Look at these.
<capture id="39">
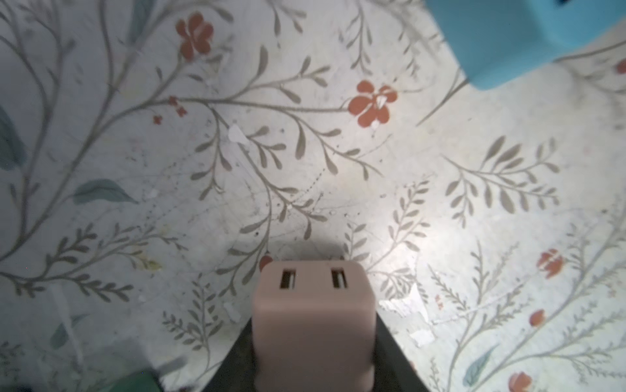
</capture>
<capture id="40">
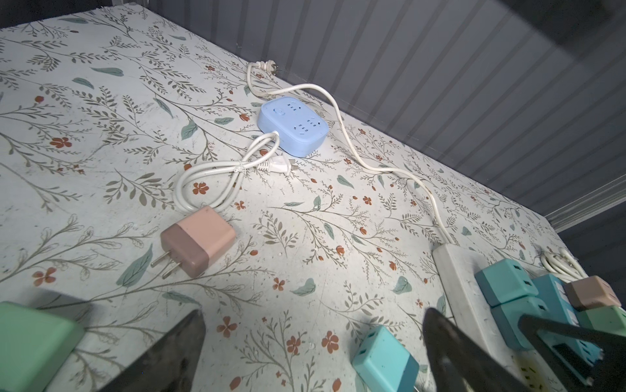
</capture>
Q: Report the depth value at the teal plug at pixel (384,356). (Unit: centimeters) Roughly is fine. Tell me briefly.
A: 19 cm, roughly.
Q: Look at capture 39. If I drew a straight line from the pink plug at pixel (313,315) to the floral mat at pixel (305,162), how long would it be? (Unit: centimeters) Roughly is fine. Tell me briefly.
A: 5 cm
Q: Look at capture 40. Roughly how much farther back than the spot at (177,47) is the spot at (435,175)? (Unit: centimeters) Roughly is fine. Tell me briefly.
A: 12 cm.
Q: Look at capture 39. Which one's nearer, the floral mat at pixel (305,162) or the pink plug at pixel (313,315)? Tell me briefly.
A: Going with the pink plug.
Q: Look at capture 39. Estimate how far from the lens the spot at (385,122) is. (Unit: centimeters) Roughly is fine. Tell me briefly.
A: 9 cm, roughly.
